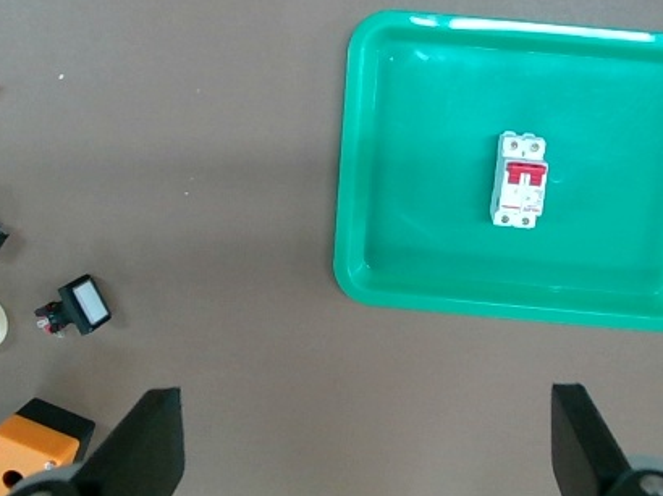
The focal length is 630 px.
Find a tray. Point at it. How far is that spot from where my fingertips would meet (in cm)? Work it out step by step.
Where the fingertips would meet: pixel (367, 396), depth ≈ 16.4 cm
Tray: pixel (372, 262), depth ≈ 59.2 cm
Forward = object depth - fingertip depth = 59.2 - 16.4 = 42.8 cm
Right of the fingertips ≈ -2.3 cm
Down from the fingertips ≈ 2.9 cm
Total distance = √(forward² + right² + down²) = √(42.8² + (-2.3)² + 2.9²) = 43.0 cm
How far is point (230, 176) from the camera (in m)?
0.59
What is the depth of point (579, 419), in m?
0.13
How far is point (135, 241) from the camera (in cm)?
60.0
